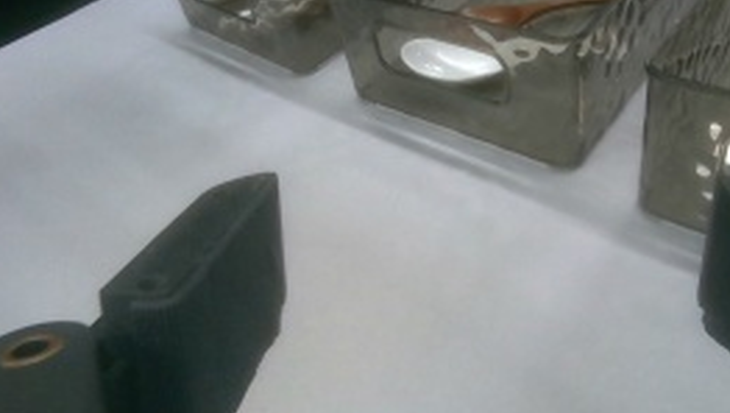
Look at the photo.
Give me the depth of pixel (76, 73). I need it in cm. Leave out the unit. 47.2
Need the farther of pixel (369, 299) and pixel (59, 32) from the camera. pixel (59, 32)
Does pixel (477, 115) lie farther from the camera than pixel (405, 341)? yep
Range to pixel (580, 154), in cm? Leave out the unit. 28.6
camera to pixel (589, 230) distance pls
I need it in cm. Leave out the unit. 26.5
